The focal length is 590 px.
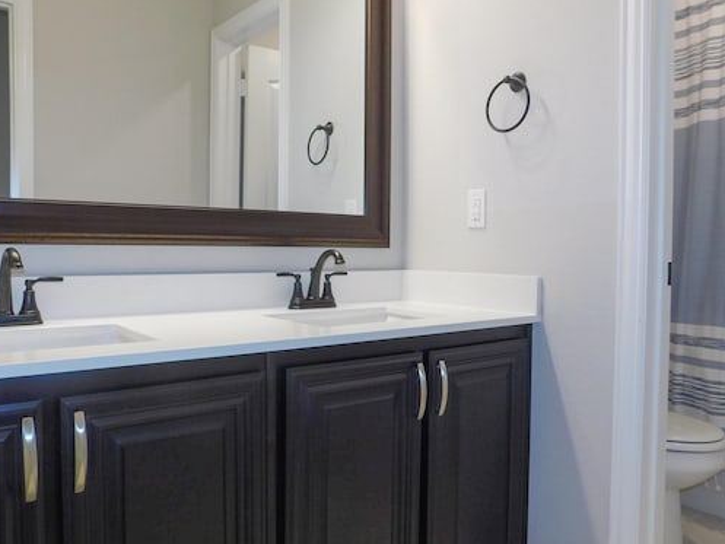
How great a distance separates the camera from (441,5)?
6.43 feet

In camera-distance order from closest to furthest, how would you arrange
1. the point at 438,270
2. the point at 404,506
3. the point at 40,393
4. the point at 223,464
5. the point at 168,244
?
the point at 40,393
the point at 223,464
the point at 404,506
the point at 168,244
the point at 438,270

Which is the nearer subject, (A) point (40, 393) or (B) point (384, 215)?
(A) point (40, 393)

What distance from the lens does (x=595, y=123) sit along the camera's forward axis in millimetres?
1530

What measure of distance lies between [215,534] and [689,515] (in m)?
2.05

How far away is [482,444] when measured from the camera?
1547 mm

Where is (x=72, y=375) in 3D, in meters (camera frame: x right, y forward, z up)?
(-0.48, 0.99, -0.17)

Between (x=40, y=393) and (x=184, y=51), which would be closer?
(x=40, y=393)

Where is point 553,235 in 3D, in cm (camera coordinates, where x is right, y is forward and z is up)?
(53, 163, 10)

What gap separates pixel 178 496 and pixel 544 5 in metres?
1.54

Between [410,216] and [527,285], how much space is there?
0.56 meters

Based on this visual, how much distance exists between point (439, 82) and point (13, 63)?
1.22m

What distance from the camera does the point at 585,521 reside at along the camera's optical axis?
1.55 meters

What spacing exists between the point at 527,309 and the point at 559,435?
14.1 inches

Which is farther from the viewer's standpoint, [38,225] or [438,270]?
[438,270]

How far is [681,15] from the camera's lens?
2.32 metres

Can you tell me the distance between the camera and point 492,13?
179 centimetres

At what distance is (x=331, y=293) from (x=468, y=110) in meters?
0.72

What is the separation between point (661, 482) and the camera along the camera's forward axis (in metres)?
1.46

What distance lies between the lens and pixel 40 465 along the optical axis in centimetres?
97

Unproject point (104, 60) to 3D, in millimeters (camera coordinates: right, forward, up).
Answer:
(-677, 1575, 556)

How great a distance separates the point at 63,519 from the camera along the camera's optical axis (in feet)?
3.24

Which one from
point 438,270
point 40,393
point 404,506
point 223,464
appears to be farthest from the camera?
point 438,270
